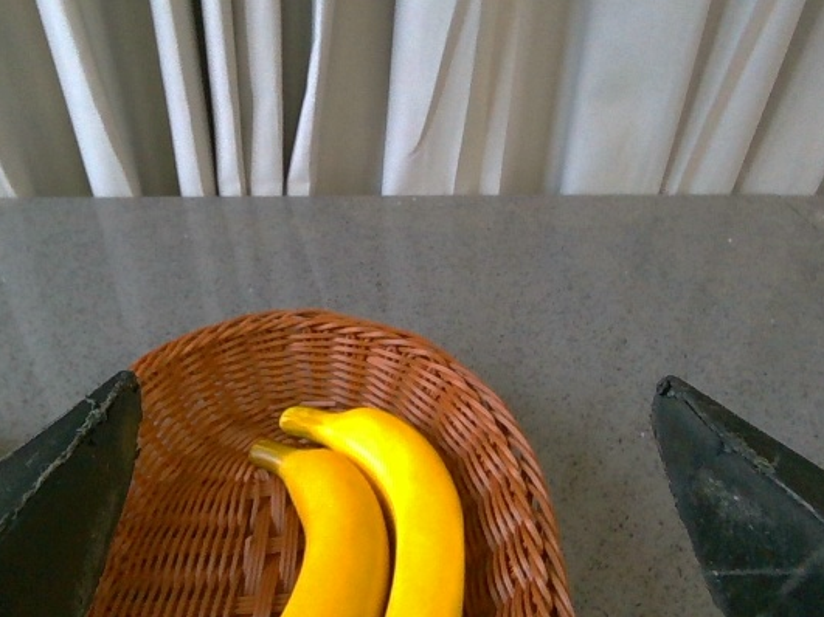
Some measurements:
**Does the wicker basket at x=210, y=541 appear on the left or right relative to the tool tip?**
Left

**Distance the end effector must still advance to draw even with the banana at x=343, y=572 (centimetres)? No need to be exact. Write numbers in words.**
Eight centimetres

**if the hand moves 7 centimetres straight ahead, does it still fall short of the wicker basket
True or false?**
True

